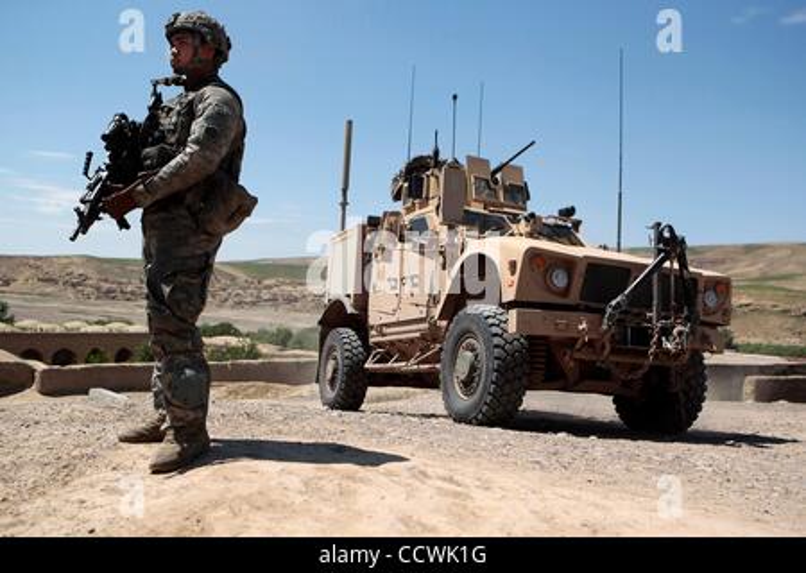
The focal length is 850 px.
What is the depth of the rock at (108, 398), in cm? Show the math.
Edge pixels: (87, 392), (127, 404)
True span ≈ 39.9 cm
Span in the image = √((127 − 87)² + (404 − 392)²) = 42 px
Depth = focal length × true span / span in the image = 850 × 39.9 / 42 = 807.5 cm
